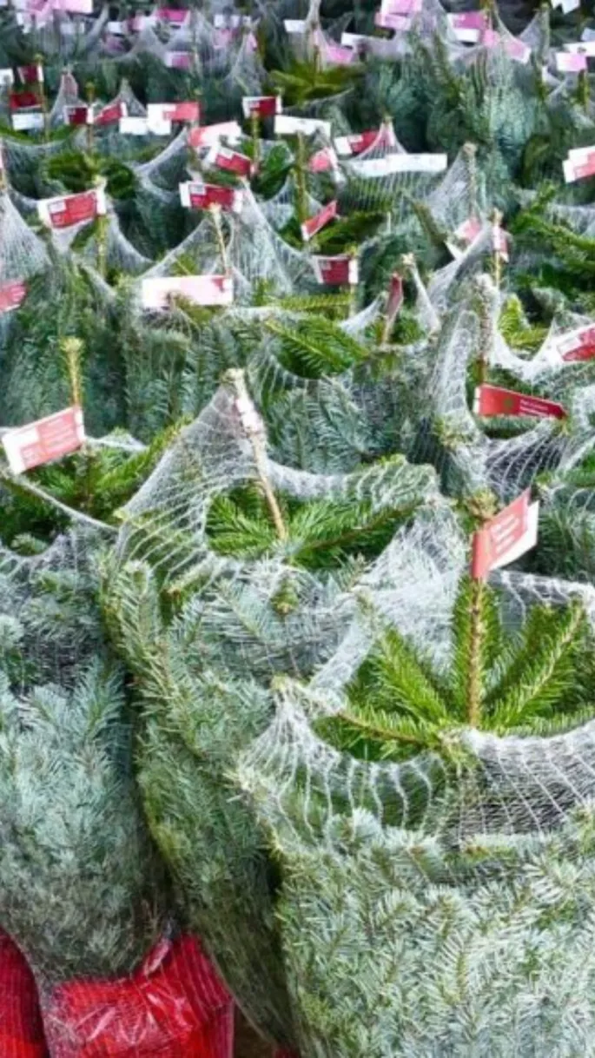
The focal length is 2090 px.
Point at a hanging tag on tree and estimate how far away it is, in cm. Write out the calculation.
Location: (399, 164)
Endpoints: (352, 168), (446, 162)
Apparent size = √((446 - 352)² + (168 - 162)²) = 94 px
Actual size ≈ 19.2 cm
Distance = focal length · actual size / apparent size = 2090 · 19.2 / 94 = 426.9 cm
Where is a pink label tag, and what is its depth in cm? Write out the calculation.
Location: (513, 404)
Endpoints: (475, 398), (565, 413)
Apparent size = √((565 - 475)² + (413 - 398)²) = 91 px
Actual size ≈ 12.9 cm
Distance = focal length · actual size / apparent size = 2090 · 12.9 / 91 = 296.3 cm
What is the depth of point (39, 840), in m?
2.657
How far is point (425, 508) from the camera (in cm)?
263.8
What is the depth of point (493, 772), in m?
2.267
